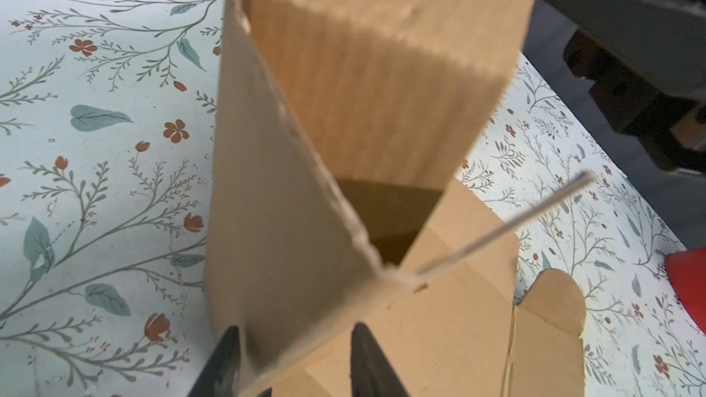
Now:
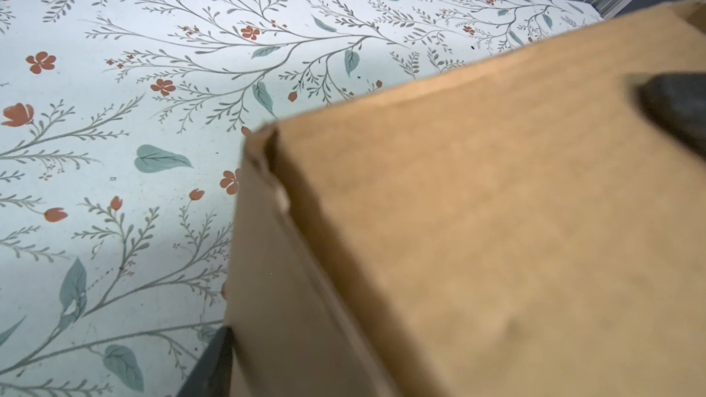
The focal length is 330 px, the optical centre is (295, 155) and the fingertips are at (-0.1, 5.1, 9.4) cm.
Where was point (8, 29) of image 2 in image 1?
out of view
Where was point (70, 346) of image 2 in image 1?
[48, 294]
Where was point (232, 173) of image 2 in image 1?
[173, 123]
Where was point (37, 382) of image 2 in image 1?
[23, 329]
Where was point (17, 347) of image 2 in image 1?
out of view
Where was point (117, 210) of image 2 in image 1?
[64, 169]
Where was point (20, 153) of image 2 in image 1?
out of view
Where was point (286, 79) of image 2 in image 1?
[208, 35]
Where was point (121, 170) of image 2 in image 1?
[58, 131]
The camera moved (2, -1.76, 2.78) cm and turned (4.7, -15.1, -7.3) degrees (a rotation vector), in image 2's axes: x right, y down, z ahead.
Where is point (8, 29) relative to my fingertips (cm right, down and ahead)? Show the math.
Match in image 1: out of view, so can't triangulate
Depth by eye ≈ 21.5 cm
Right of the camera ≈ -18.8 cm
Down from the camera ≈ -7.7 cm
From the fingertips = (right, down, depth) − fingertips = (-18.8, -7.7, 21.5) − (-0.1, 5.1, 9.4) = (-18.7, -12.8, 12.1) cm
Would the fingertips close on that exact spot? no
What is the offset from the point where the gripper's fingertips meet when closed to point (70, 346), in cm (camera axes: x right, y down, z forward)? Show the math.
Match in image 1: (48, 294)
Lens distortion: small
With the camera's turn undone = (48, 294) rotated by (-4.7, 15.1, 7.3) degrees = (144, 280)
Shift in x = 144 − 70 = 74 px
Pixels from centre = 144 − 295 = -151 px
Depth = (focal length × move right − pixels from centre × move ahead) ÷ shift = (330 × 2 − (-151) × 2.78) ÷ 74 = (660 − (-419.78)) ÷ 74 = 1079.78 ÷ 74 = 14.6 cm
Right of the camera ≈ -10.0 cm
Down from the camera ≈ 8.0 cm
From the fingertips = (right, down, depth) − fingertips = (-10.0, 8.0, 14.6) − (-0.1, 5.1, 9.4) = (-9.9, 2.9, 5.2) cm
Would the fingertips close on that exact spot? no
